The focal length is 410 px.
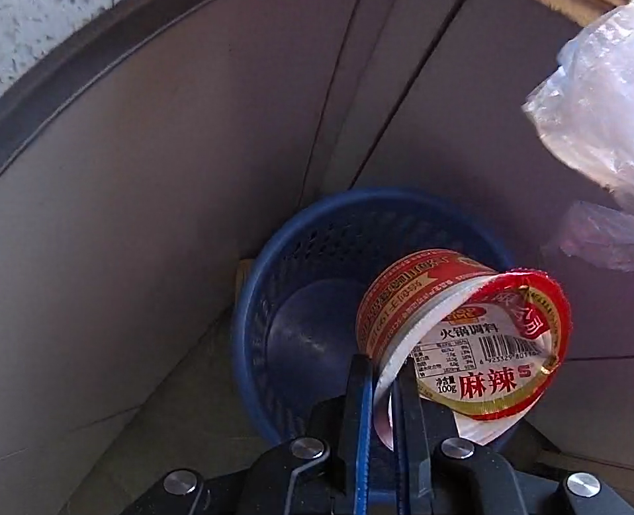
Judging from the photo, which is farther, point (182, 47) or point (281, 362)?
point (281, 362)

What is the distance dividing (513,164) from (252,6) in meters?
0.23

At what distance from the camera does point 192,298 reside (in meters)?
0.47

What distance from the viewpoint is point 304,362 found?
1.546 ft

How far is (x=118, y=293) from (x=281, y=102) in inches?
7.05

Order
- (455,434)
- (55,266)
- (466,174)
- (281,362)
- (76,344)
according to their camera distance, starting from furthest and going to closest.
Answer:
1. (281,362)
2. (466,174)
3. (76,344)
4. (55,266)
5. (455,434)

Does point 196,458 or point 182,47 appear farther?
point 196,458

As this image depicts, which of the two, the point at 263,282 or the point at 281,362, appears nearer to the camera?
the point at 263,282

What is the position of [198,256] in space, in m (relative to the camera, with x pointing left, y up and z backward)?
(0.114, 0.001, -0.382)

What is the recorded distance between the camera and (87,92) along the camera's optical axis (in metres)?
0.13

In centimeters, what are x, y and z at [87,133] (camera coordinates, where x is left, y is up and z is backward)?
(9.4, 5.0, -14.1)

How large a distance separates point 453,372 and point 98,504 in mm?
803

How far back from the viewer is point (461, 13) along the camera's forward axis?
0.22 metres

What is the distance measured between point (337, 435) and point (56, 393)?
0.30 meters

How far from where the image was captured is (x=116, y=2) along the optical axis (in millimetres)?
87

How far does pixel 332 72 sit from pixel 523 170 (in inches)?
6.61

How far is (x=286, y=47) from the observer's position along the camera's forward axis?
21.6 cm

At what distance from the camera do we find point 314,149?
0.42 meters

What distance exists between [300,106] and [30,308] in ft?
0.77

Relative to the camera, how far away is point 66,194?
15.6cm

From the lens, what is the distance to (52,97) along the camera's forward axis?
11.1 centimetres

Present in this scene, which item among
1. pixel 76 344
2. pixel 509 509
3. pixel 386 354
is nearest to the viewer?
pixel 509 509

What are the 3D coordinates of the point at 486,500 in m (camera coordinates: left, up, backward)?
(-0.027, -0.042, -0.056)
